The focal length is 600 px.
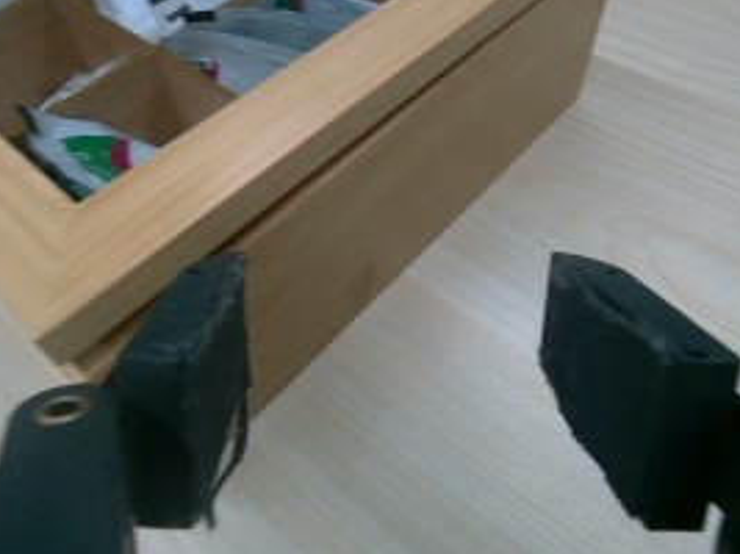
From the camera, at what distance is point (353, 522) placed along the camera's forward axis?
176 millimetres

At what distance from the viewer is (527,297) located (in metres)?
0.22

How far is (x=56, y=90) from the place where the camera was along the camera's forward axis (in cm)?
23.3

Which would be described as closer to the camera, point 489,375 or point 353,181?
point 353,181

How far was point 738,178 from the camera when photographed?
0.798ft

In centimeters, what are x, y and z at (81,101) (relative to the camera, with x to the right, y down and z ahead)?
(-8.6, -5.3, 17.4)

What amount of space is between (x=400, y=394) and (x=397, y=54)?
10.5 centimetres

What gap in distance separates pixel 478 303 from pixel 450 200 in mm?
39

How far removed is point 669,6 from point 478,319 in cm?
21.9

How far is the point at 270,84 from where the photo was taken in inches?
5.82

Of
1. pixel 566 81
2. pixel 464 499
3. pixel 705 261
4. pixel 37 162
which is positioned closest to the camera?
pixel 37 162

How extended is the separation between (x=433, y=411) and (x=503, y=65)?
0.11 m

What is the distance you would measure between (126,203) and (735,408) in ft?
0.37

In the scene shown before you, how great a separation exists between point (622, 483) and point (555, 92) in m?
0.20

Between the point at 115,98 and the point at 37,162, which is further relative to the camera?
the point at 115,98

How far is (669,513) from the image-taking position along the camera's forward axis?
7.4 centimetres

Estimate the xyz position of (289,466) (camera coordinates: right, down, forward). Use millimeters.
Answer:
(-25, 58, 185)

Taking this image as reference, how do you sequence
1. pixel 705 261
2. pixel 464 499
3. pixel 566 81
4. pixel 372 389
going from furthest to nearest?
pixel 566 81
pixel 705 261
pixel 372 389
pixel 464 499

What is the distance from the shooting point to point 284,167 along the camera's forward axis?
5.34 inches

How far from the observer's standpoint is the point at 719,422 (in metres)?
0.07

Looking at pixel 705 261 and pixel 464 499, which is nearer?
pixel 464 499

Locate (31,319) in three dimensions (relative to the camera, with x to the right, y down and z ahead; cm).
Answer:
(-6.3, 0.8, 11.0)

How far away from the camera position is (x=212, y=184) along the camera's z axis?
0.13 meters
